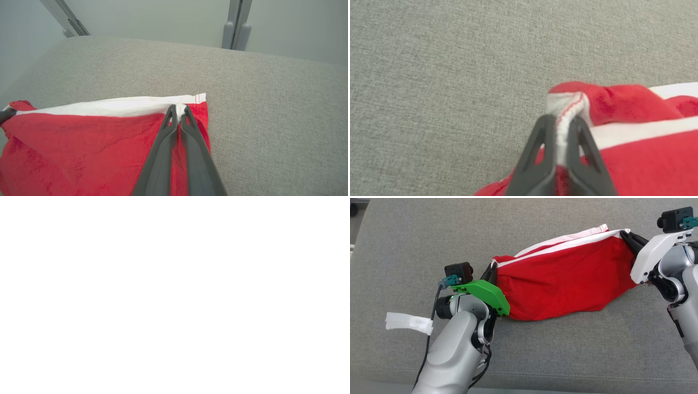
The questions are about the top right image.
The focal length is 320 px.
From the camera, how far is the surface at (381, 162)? about 15.4 centimetres
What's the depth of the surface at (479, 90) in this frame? about 18.8 centimetres
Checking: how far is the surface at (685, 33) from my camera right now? about 28.1 centimetres
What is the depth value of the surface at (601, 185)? about 7.4 centimetres
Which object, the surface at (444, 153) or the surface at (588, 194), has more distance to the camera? the surface at (444, 153)
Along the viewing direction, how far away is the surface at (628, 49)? about 24.3 centimetres
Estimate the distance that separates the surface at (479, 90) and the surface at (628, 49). about 12.6 centimetres
